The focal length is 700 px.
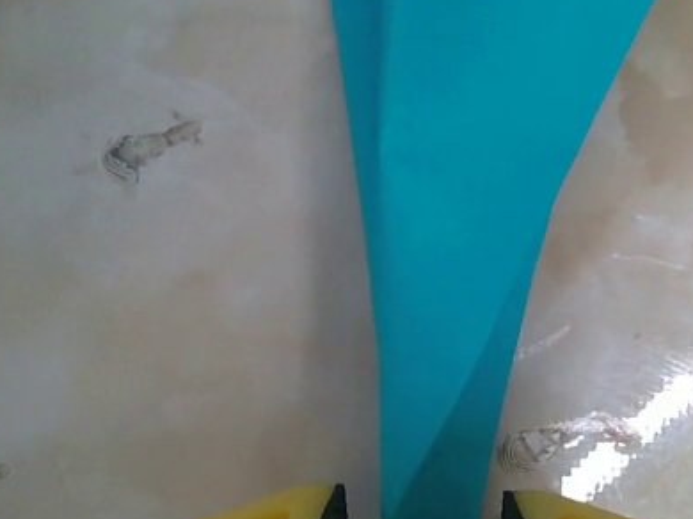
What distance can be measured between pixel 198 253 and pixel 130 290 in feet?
0.04

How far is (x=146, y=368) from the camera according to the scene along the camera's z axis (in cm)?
10.3

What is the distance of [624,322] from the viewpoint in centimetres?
10.3

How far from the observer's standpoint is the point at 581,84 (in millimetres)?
103

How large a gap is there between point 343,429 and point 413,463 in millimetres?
11

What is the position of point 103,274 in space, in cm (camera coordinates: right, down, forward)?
(-3.4, 0.2, 10.3)

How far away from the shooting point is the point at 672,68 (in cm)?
10.4

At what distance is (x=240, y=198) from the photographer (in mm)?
103

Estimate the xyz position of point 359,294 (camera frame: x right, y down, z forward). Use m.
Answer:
(0.002, 0.005, 0.103)

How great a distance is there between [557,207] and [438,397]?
0.03 m

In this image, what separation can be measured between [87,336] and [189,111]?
35mm

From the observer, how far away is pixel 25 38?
0.10 metres

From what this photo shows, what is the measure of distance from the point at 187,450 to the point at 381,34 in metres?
0.07

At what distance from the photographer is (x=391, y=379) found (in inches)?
3.96

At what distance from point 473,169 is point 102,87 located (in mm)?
54

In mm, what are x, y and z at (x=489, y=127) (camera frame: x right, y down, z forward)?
(21, -19, 102)

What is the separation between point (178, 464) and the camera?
102 millimetres

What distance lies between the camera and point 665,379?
103mm
